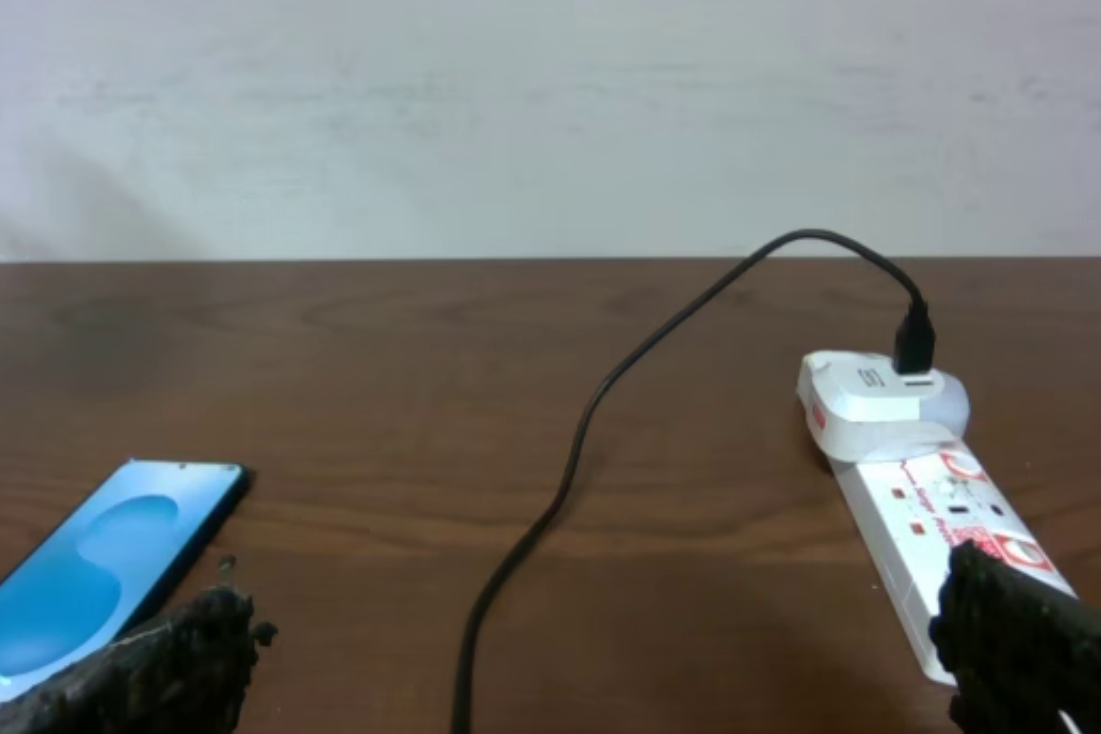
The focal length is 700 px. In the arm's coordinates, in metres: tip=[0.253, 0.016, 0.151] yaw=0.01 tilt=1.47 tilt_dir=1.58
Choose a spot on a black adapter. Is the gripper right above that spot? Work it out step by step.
Black adapter: at (913, 341)
Going straight down, the gripper lands: below the picture
Gap right in the picture ~ 0.159 m
Gap up in the picture ~ 0.223 m
Picture right, in the arm's axes = (cos(yaw), sin(yaw)) = (cos(0.01), sin(0.01)) = (1.000, 0.010)
Picture up, in the arm's axes = (-sin(yaw), cos(yaw)) = (-0.010, 1.000)
Move = gap right * picture right + gap up * picture up = 0.159 * (1.000, 0.010) + 0.223 * (-0.010, 1.000) = (0.157, 0.225) m
Goal = tip + move = (0.253, 0.016) + (0.157, 0.225) = (0.410, 0.241) m
Length of the move = sqrt(0.157**2 + 0.225**2) = 0.274 m
Lined up (within 0.02 m)? 0.274 >= 0.02, so no
